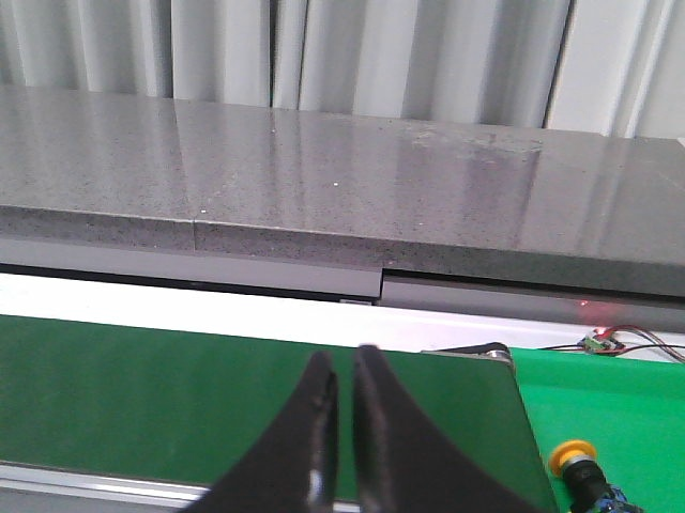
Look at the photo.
point <575, 63> depth: 104.8cm
straight-line distance point <486, 350> to point <529, 317>: 20.3cm
distance from camera to point <529, 317>: 63.6cm
estimated 3D distance, point <436, 91> to point <609, 58>: 33.7cm
distance camera to point <50, 405>: 37.3cm
